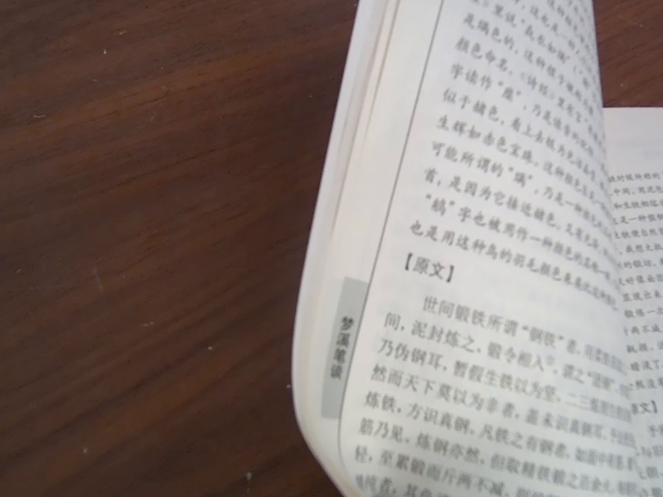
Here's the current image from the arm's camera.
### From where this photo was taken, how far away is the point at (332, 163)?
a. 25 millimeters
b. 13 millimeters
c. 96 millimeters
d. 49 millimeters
c

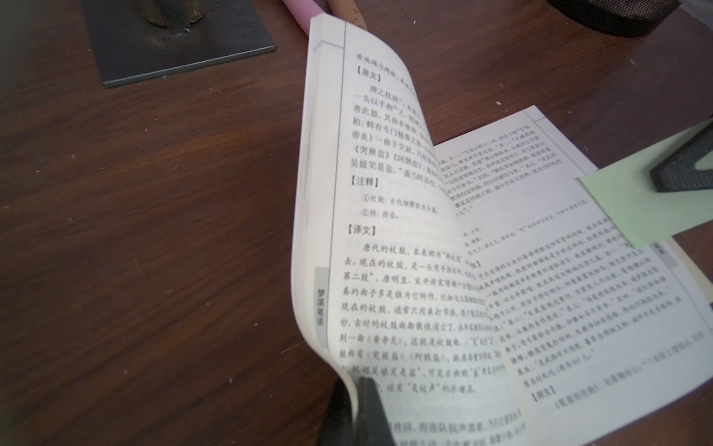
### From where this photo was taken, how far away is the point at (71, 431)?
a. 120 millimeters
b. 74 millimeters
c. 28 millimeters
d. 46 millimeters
a

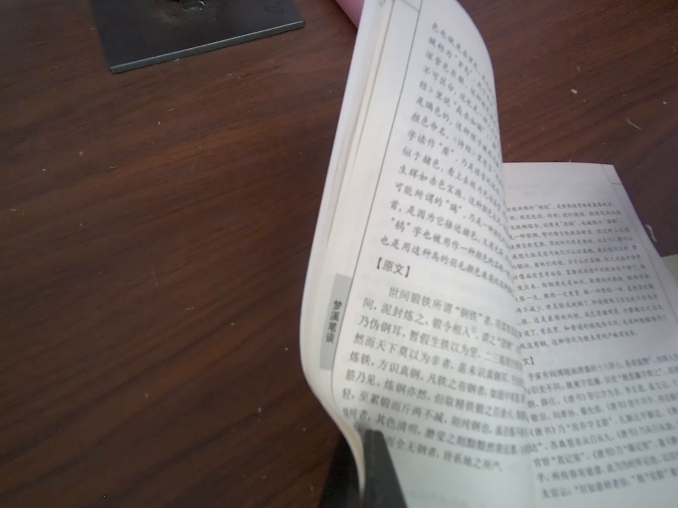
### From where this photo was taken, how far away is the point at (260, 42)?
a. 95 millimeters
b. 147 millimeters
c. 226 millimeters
c

